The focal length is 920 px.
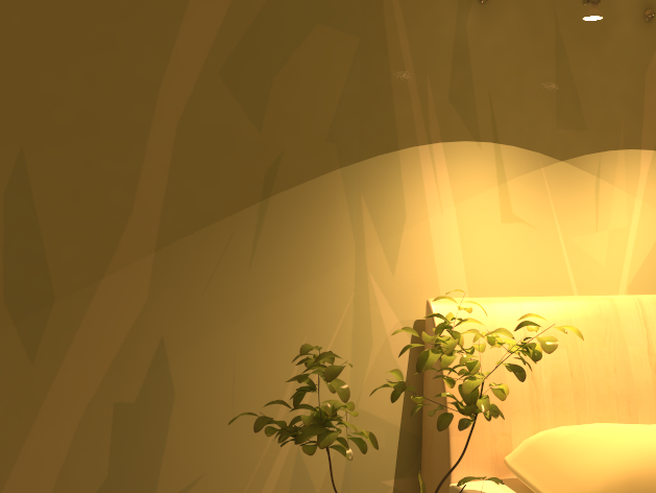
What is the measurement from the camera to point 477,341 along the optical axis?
2744 millimetres

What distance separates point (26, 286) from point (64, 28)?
2.19ft

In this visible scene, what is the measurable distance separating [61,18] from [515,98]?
1.38 metres

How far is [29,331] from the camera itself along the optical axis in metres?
2.35

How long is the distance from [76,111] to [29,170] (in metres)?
0.20

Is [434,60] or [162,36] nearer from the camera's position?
[162,36]

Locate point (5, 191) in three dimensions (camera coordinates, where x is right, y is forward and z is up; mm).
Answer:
(-819, 2316, 140)

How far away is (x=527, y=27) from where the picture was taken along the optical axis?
2.91 metres

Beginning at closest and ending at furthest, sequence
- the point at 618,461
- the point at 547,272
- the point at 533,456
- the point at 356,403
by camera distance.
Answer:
the point at 618,461 → the point at 533,456 → the point at 356,403 → the point at 547,272

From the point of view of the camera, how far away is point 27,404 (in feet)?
7.72

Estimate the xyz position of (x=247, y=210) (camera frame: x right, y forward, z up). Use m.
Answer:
(-0.22, 2.57, 0.10)

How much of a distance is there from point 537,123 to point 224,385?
4.16ft

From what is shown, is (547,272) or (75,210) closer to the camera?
(75,210)

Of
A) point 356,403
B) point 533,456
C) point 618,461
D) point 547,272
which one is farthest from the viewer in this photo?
point 547,272

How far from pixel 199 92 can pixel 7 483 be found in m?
1.15

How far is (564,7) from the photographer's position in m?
2.96

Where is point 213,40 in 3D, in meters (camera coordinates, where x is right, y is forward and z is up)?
(-0.31, 2.52, 0.56)

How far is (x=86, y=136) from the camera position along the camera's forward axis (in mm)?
2392

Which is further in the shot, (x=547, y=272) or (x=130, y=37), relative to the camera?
(x=547, y=272)

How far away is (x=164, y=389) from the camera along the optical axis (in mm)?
2494

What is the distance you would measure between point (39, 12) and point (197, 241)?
0.72 metres

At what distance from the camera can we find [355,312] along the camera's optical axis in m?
2.71

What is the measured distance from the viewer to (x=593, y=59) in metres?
3.01
